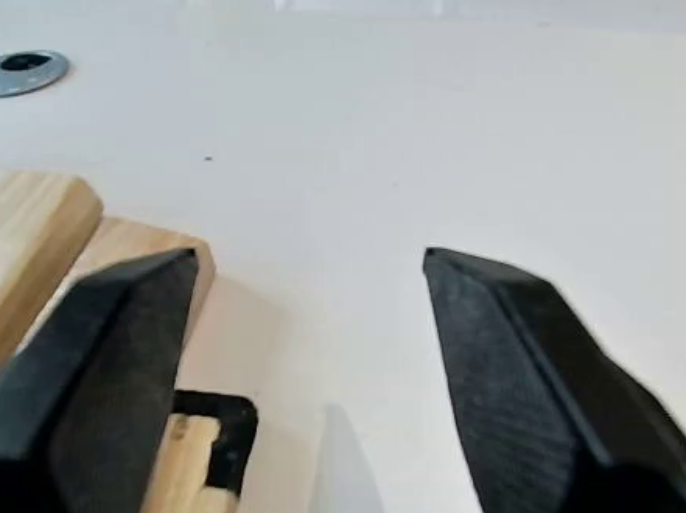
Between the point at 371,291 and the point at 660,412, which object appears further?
the point at 371,291

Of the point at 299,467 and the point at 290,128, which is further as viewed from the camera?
the point at 290,128

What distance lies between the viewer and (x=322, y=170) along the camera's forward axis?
7.97 inches

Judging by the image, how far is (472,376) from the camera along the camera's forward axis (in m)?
0.08

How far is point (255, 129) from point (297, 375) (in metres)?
0.14

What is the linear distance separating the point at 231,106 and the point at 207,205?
0.08m

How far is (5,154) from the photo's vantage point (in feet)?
0.67

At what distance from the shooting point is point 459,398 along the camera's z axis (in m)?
0.09

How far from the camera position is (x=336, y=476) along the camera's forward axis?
0.377ft

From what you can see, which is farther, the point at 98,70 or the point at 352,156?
the point at 98,70

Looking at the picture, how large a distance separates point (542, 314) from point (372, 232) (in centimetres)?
11.0

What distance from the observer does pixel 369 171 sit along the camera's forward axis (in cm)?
20.2

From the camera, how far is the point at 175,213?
0.18m

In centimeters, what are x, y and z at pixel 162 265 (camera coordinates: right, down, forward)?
(-3.4, 0.2, 8.5)

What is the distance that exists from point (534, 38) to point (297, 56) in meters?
0.15

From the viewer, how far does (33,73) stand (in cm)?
25.6

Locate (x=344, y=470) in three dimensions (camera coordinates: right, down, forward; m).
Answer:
(0.000, 0.052, 0.116)

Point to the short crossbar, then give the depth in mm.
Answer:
[187,474], 107 mm
